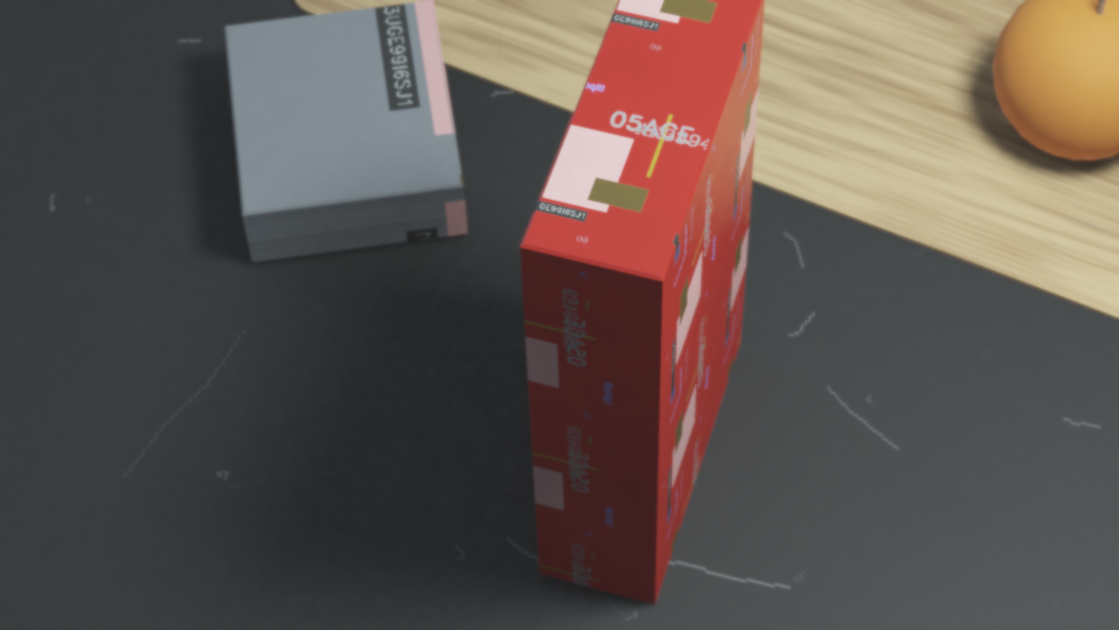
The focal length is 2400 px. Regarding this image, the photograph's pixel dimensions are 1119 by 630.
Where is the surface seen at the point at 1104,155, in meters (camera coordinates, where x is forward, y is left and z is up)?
(0.787, -0.178, 0.052)

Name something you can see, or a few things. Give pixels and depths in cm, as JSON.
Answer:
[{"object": "box", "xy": [639, 286], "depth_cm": 58.4}]

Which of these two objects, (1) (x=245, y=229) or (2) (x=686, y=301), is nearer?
(2) (x=686, y=301)

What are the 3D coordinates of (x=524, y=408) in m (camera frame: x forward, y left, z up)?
(0.757, 0.011, -0.030)

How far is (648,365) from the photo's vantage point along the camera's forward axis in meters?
0.612

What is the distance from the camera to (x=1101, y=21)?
768 mm

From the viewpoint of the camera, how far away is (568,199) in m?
0.593

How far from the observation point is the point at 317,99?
794 mm

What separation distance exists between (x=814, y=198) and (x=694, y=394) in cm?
13.5

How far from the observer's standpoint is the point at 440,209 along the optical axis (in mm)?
781

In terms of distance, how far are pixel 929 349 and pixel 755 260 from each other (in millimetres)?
65

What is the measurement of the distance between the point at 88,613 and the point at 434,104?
201mm

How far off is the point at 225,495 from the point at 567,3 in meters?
0.225

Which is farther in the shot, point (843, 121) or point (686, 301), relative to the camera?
point (843, 121)

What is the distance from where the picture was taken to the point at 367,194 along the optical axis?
2.529ft

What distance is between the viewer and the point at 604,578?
71.2 cm

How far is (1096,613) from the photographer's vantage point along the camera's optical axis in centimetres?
71.2

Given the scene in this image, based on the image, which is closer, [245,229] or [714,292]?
[714,292]
